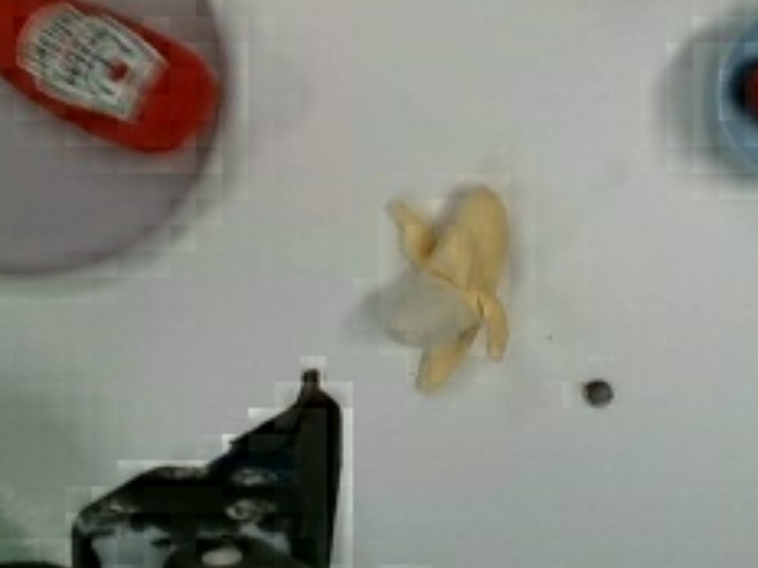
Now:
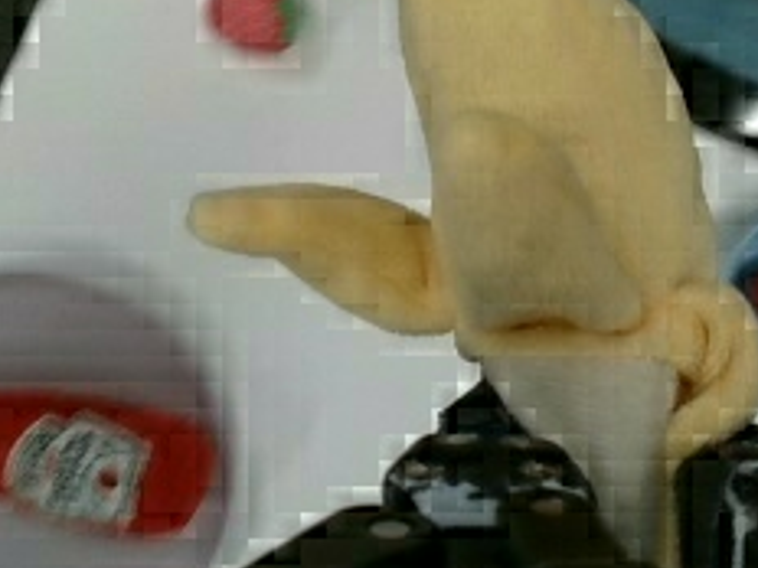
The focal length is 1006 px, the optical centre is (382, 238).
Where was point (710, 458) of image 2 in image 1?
on the gripper
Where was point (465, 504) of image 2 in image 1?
on the gripper
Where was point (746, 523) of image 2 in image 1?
on the gripper
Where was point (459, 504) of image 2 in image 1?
on the gripper
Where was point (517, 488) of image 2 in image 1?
on the gripper
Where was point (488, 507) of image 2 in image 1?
on the gripper
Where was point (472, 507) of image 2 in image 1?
on the gripper
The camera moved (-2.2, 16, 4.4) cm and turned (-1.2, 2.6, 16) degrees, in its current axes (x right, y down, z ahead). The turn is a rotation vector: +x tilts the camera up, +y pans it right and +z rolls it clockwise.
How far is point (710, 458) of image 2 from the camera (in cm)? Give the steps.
Match in image 1: it moves with the camera, so can't triangulate
Depth ~ 14.4 cm
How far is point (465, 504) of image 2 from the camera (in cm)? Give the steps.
Match in image 1: it moves with the camera, so can't triangulate
Depth ~ 11.4 cm
